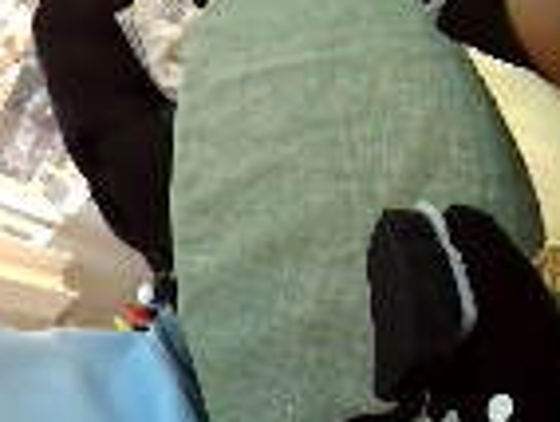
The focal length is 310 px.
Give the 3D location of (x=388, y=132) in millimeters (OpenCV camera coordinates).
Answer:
(57, -41, 163)

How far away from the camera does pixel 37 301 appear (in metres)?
1.101

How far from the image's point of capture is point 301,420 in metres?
0.121

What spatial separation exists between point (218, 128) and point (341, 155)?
0.090 m

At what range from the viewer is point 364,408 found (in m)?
0.115

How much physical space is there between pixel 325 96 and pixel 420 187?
78 mm

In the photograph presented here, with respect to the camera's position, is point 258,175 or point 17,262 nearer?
point 258,175

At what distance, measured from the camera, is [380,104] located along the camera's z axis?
171 millimetres

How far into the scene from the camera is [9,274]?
3.252ft

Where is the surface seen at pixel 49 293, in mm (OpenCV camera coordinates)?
(-1081, 367, 1135)

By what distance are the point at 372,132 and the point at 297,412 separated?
5.60 inches

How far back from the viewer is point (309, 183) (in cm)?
16.9

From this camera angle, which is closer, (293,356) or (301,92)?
(293,356)

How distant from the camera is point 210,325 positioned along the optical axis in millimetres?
158

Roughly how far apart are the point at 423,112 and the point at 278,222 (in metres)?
0.097

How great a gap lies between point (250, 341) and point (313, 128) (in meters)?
0.122

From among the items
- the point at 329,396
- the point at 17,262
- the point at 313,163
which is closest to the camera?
the point at 329,396

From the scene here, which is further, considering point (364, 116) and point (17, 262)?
point (17, 262)

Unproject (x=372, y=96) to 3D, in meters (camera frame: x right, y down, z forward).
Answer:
(0.054, -0.064, 0.175)

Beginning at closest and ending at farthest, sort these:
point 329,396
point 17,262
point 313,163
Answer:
point 329,396
point 313,163
point 17,262

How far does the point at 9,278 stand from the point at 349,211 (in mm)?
1467

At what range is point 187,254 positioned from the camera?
7.21 inches

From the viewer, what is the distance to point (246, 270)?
0.162m
